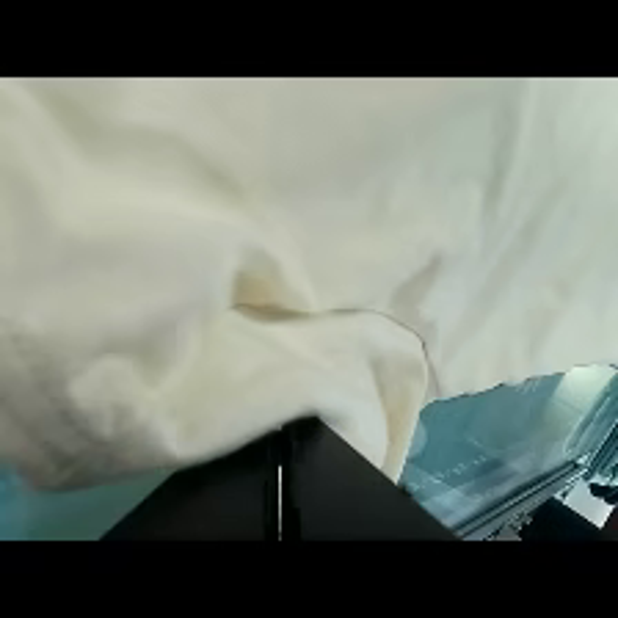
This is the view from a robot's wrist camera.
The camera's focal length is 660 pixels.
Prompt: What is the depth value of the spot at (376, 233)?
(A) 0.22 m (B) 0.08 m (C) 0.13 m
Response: A

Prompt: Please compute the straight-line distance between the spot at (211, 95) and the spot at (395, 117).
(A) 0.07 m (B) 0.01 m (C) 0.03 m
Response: A

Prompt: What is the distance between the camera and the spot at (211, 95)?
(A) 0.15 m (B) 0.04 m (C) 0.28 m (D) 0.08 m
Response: A

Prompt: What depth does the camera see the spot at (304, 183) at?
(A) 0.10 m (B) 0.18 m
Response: B

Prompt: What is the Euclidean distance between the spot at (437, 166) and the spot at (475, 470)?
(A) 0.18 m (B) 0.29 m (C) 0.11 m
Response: B

